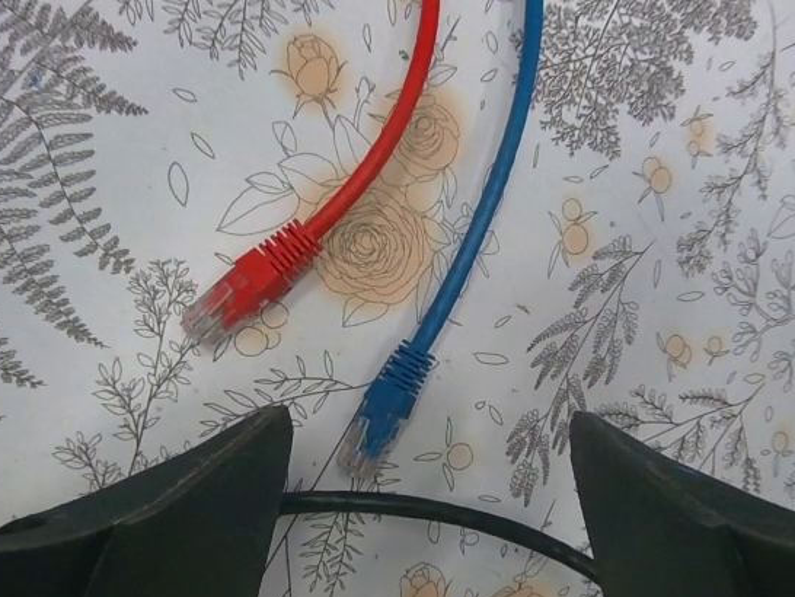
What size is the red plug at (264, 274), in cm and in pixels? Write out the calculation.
True size ~ 4.6 cm
Endpoints: (184, 331), (317, 238)
Size in pixels = sqrt((317 - 184)**2 + (331 - 238)**2) = 162 px
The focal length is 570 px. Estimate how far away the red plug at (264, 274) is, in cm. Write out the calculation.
Depth = focal length * true size / size in pixels = 570 * 4.6 / 162 = 16.2 cm
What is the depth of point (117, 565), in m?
0.070
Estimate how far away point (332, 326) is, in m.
0.179
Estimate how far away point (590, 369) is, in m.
0.211
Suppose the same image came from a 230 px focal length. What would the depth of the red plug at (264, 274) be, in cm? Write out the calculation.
Depth = focal length * true size / size in pixels = 230 * 4.6 / 162 = 6.5 cm
